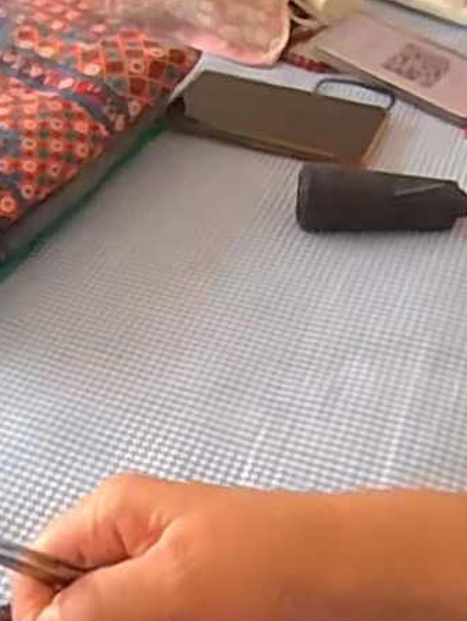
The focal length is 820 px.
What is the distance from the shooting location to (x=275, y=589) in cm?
28.5

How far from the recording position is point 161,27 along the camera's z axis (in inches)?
29.82

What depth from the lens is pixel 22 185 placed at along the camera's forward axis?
0.512 m

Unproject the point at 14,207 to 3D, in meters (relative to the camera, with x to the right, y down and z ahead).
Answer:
(-0.138, -0.065, 0.505)

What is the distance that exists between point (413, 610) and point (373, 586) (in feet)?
0.062

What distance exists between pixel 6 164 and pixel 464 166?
343mm

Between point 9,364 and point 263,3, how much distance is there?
0.398m

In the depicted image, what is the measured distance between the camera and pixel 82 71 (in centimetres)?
56.9

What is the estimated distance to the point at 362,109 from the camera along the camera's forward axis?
661 millimetres

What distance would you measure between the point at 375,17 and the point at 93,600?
2.036 ft

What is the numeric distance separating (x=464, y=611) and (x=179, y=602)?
0.104 m

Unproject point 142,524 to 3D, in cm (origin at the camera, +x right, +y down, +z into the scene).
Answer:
(-3.2, 7.4, 29.0)

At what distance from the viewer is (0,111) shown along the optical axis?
53.9 centimetres

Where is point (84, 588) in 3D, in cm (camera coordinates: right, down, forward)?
(-4.9, 9.1, 27.3)

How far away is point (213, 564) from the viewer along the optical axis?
275mm

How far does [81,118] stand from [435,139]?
0.913ft

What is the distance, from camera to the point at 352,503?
298 mm

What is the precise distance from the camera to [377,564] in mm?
295
